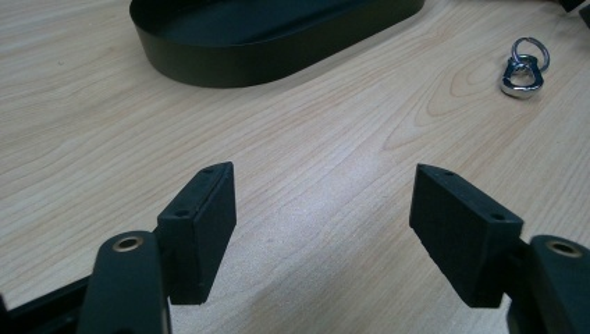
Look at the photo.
Input: For this image, determine the depth of the spot at x=70, y=34. In metres, please. Return JSON.
Output: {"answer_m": 0.266}
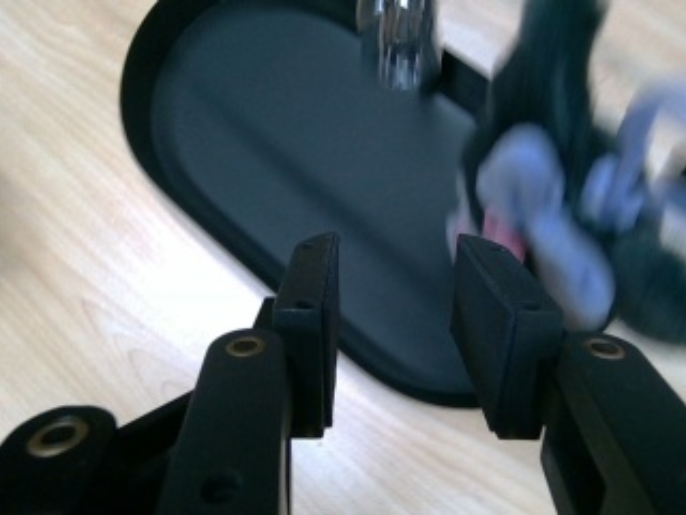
Input: For this image, determine the depth of the spot at x=116, y=215. In metres, please. Return JSON.
Output: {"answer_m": 0.300}
